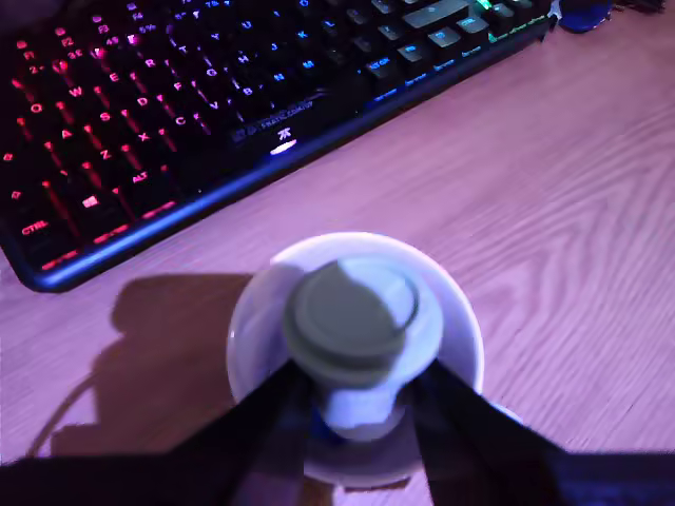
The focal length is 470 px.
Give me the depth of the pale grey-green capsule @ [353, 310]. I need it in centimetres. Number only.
10.3
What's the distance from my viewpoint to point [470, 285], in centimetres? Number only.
25.5
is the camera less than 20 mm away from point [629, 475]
No.
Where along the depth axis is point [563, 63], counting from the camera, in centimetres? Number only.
34.2
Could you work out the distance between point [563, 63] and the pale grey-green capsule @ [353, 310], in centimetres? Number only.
32.2
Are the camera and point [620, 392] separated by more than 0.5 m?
No.
